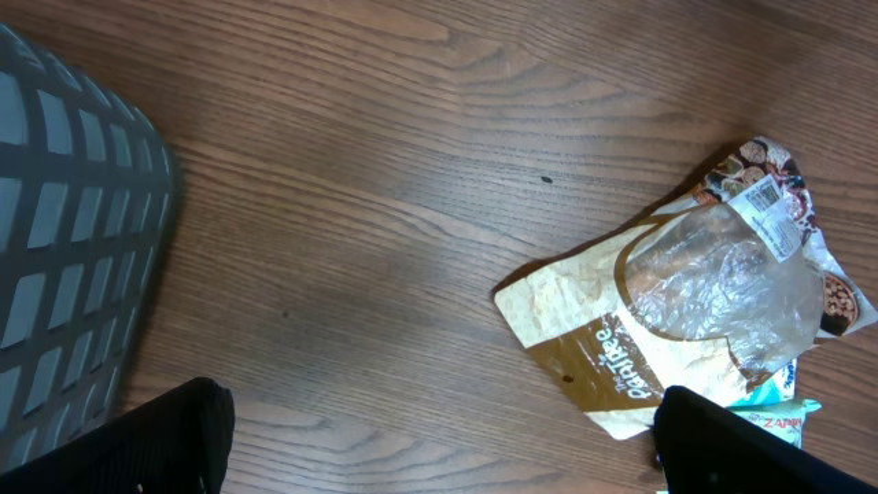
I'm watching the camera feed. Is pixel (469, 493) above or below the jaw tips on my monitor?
Below.

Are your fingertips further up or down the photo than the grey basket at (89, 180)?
Down.

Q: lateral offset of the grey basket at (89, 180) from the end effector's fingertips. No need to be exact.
Left: 6 in.

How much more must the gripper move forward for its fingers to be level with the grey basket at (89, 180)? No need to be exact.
4 in.

